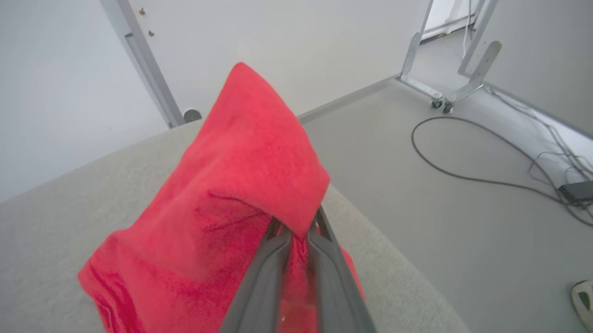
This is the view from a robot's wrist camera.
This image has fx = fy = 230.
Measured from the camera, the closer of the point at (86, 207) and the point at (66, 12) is the point at (86, 207).
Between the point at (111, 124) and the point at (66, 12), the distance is 20.5 centimeters.
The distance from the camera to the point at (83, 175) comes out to 31.6 centimeters.
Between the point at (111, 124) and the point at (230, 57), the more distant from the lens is the point at (230, 57).
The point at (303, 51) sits 63.9 centimeters from the camera.
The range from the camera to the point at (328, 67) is 72.7 centimeters.
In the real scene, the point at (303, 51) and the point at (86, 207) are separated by 59.6 centimeters, point to point.
